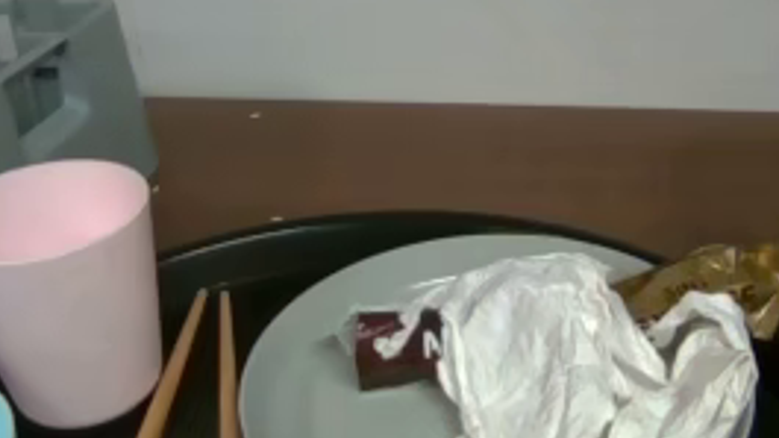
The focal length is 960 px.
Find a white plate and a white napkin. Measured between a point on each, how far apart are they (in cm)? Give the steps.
White plate: pixel (339, 436), depth: about 35.3 cm
White napkin: pixel (601, 404), depth: about 31.7 cm
Gap across the image: about 9.2 cm
Depth gap = 35.3 - 31.7 = 3.6 cm
Straight-line distance = sqrt(gap across the image^2 + depth gap^2) = sqrt(9.2^2 + 3.6^2) = 9.9 cm
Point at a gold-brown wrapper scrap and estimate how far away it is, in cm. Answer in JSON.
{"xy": [745, 271], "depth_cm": 40.8}
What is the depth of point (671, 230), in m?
0.483
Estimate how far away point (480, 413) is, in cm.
32.4
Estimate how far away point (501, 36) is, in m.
0.610
